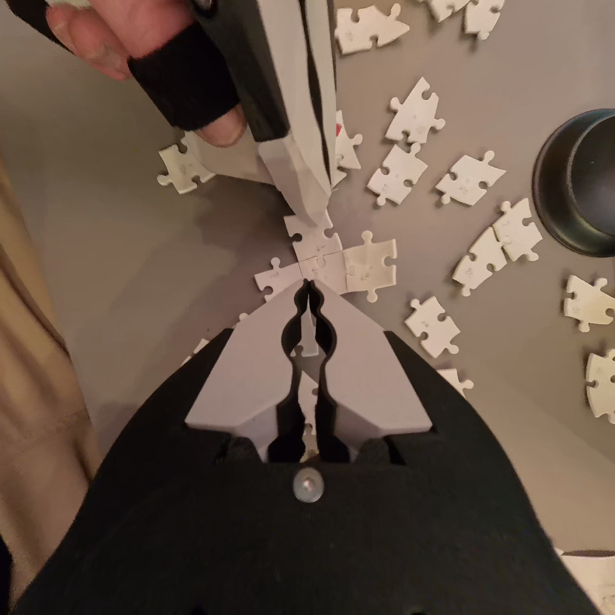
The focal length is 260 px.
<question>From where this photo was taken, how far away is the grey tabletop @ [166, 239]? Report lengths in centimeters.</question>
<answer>Approximately 15.9 cm.</answer>
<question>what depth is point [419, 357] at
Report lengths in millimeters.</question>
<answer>Approximately 84 mm.</answer>
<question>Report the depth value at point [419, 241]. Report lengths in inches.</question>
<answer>Approximately 6.4 in.</answer>
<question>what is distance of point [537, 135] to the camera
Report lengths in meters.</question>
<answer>Approximately 0.162 m.</answer>
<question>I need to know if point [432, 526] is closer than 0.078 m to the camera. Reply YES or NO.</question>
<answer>YES.</answer>
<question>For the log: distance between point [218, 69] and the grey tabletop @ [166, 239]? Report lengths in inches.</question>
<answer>Approximately 4.1 in.</answer>
